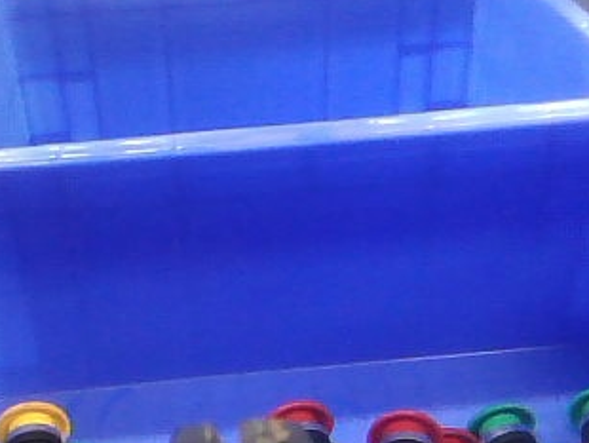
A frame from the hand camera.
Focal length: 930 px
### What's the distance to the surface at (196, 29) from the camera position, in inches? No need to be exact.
The surface at (196, 29) sits about 31in away.

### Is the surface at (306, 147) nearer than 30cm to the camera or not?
Nope

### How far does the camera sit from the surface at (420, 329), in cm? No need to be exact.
Approximately 57cm.

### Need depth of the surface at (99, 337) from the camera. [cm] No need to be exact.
Around 54cm.

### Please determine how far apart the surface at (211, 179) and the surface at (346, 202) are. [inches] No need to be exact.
Around 3in.

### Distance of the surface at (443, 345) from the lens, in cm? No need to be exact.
58cm or so.

